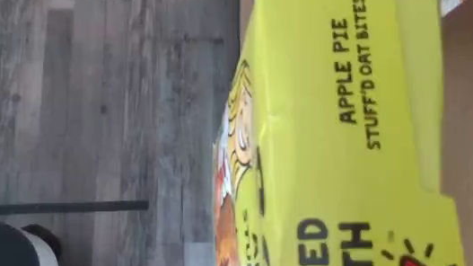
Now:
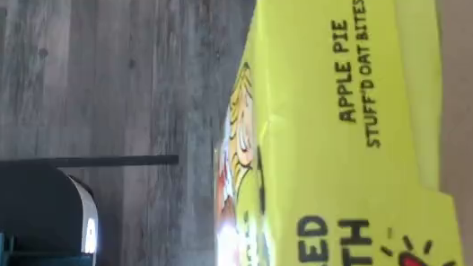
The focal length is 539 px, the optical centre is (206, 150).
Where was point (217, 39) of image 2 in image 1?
[188, 84]
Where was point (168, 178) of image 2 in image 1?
[138, 224]
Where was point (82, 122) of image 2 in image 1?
[53, 168]
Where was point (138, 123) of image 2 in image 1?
[109, 168]
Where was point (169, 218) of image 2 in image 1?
[138, 265]
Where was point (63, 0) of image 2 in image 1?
[37, 46]
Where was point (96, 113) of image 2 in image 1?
[67, 159]
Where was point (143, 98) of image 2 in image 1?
[114, 143]
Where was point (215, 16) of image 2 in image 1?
[187, 62]
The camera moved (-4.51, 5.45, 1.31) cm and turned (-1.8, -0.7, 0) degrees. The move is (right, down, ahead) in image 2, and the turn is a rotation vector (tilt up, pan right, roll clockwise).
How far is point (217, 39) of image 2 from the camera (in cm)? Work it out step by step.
Match in image 1: (188, 84)
Lens distortion: small
Without the rotation = (188, 84) rotated by (1.8, 0.7, 0) degrees = (195, 67)
Shift in y = 67 - 39 = 28 px
Pixels from centre = 67 - 150 = -83 px
Depth = (focal length * move down - pixels from centre * move ahead) / shift = (539 * 5.45 - (-83) * 1.31) / 28 = (2937.55 - (-108.73)) / 28 = 3046.28 / 28 = 108.8 cm
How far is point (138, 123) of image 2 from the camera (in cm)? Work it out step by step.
Match in image 1: (109, 168)
Lens distortion: small
Without the rotation = (109, 168) rotated by (1.8, 0.7, 0) degrees = (116, 151)
Shift in y = 151 - 123 = 28 px
Pixels from centre = 151 - 150 = 1 px
Depth = (focal length * move down - pixels from centre * move ahead) / shift = (539 * 5.45 - 1 * 1.31) / 28 = (2937.55 - 1.31) / 28 = 2936.24 / 28 = 104.9 cm
